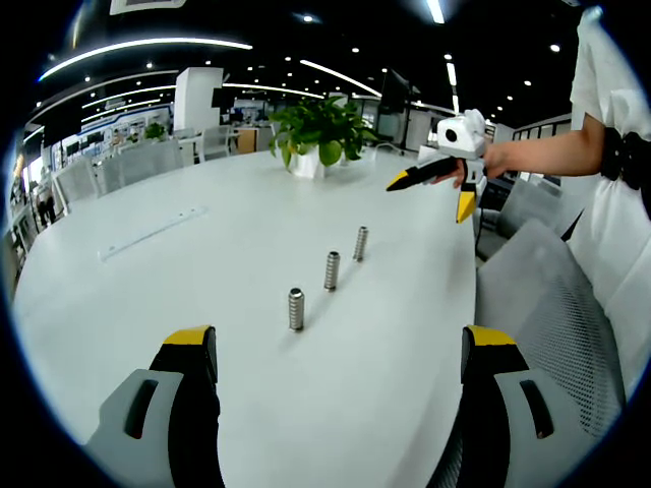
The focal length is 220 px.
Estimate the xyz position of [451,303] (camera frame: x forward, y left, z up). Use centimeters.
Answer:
(28.0, -17.5, -9.7)

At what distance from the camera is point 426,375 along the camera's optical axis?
18.1cm

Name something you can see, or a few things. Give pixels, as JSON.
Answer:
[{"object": "grey mesh chair", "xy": [559, 306]}]

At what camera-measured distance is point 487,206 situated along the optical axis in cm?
209.6

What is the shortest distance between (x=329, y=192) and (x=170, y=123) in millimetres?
6318

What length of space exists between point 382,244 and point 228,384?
344mm

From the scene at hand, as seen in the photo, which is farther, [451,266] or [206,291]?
[451,266]

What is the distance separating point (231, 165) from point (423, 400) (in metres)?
1.017

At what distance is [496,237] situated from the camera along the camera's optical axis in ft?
4.227

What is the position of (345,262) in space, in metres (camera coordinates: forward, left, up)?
(0.343, -0.017, -0.039)

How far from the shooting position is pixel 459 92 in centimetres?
382.2

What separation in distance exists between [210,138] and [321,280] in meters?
3.035

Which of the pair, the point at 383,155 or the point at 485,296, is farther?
the point at 383,155

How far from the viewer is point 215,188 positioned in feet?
1.913

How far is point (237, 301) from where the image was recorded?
0.802ft

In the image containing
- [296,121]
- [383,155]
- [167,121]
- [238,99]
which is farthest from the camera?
[238,99]

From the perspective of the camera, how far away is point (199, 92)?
3.724 m

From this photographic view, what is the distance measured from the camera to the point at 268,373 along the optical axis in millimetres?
172
